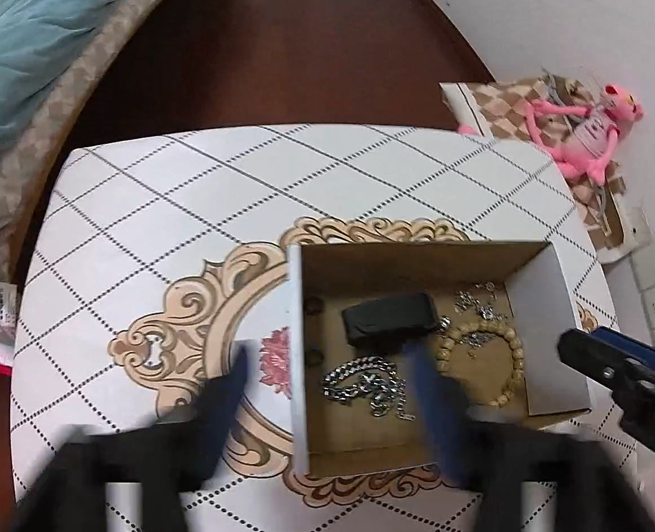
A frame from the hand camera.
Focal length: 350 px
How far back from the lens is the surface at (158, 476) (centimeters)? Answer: Approximately 5.7 cm.
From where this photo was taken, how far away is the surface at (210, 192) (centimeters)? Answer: Approximately 28.5 cm.
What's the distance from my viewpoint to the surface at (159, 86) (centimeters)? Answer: Approximately 99.8 cm.
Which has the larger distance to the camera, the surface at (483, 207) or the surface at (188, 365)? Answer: The surface at (483, 207).
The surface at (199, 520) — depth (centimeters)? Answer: Approximately 17.7 cm.
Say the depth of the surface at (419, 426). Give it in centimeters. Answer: Approximately 21.8 cm.
